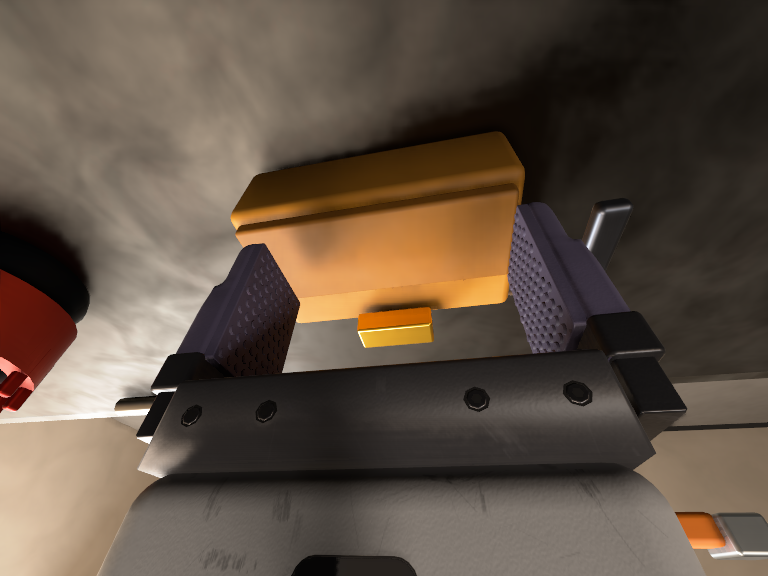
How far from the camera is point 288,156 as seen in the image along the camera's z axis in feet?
0.57

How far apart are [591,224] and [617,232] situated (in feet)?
0.04

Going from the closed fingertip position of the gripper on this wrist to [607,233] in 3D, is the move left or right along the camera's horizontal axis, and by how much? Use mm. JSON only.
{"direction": "right", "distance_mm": 93}

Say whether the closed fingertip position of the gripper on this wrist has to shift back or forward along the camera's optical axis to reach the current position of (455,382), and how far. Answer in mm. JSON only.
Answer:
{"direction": "back", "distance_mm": 68}

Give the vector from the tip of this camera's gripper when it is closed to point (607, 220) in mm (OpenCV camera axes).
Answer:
(89, -17, 0)

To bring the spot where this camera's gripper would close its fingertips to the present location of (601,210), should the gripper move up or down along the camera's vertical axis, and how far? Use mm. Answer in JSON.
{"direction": "up", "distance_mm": 21}

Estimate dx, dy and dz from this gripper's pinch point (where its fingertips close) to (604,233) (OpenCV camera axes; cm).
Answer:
(9.2, -1.2, 0.5)

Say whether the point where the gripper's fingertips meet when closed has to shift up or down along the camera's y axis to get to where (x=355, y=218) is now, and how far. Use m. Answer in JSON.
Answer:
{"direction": "up", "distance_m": 0.020}

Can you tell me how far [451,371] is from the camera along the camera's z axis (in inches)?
2.55

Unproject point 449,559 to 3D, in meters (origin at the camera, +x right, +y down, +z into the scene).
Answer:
(0.009, 0.038, 0.045)

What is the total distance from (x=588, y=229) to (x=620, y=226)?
1.1 centimetres

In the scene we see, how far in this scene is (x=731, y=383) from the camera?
6.914ft

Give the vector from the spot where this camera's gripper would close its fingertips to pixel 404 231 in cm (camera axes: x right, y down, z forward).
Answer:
(0.6, -1.5, 1.5)

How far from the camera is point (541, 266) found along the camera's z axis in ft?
0.30

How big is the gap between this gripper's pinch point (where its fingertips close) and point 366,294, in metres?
0.06

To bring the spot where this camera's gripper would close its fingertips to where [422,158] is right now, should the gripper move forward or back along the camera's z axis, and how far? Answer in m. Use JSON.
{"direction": "forward", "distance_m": 0.023}

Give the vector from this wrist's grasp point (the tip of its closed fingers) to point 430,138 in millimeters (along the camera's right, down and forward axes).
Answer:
(21, -68, 36)

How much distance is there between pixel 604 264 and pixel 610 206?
0.03m

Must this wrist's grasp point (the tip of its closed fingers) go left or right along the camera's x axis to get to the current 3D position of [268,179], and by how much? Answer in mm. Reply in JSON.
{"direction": "left", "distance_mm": 66}

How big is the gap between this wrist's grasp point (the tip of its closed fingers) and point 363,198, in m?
0.04
